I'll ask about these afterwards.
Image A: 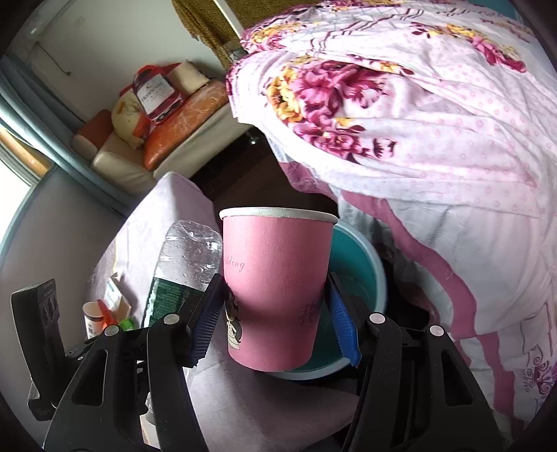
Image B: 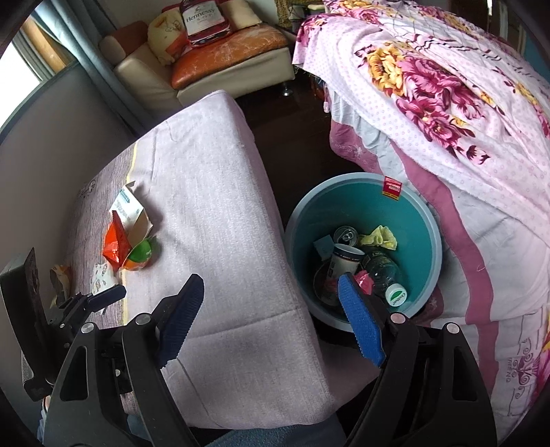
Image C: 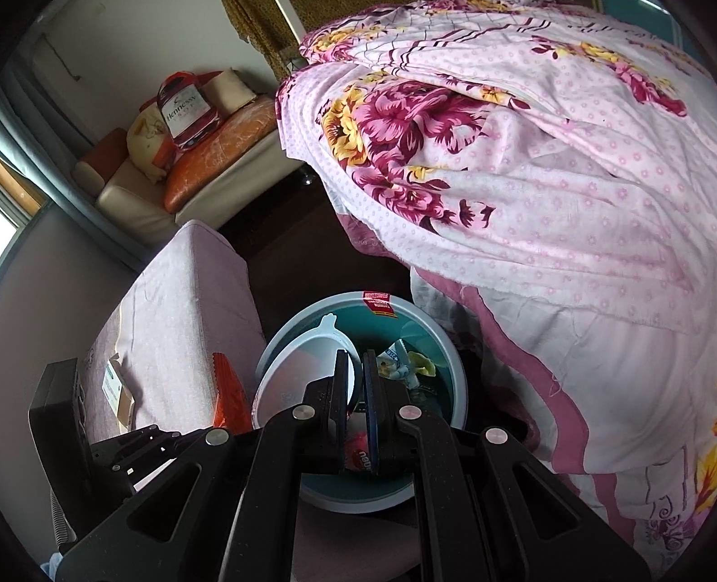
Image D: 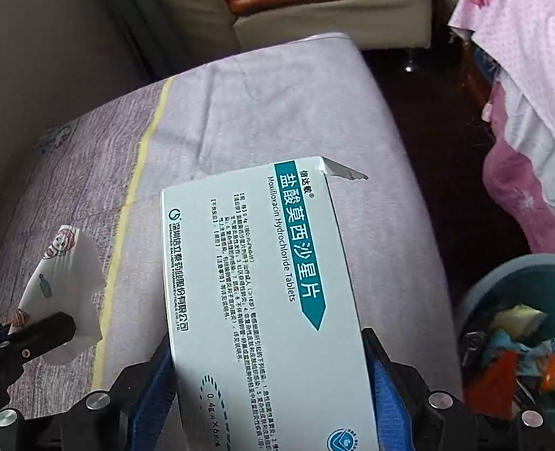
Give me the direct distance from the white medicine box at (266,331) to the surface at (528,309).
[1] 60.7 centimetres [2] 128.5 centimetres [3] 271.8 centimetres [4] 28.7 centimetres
4
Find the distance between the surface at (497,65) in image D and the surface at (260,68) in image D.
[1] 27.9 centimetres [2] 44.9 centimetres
2
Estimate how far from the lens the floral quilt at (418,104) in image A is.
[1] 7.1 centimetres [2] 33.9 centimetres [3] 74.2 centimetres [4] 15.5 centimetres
4
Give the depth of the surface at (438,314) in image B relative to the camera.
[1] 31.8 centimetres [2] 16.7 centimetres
1
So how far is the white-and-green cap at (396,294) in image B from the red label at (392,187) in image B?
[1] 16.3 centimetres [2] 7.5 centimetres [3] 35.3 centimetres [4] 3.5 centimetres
1
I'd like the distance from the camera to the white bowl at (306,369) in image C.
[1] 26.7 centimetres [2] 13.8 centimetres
2
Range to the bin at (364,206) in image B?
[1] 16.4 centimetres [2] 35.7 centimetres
2
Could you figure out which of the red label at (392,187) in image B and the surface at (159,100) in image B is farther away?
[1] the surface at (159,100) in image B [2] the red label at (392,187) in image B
1
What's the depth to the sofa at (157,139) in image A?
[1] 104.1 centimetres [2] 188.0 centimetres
1
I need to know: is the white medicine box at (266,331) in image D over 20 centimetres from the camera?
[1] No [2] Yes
1
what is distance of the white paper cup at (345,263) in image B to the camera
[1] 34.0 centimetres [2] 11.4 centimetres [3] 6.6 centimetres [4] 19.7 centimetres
1
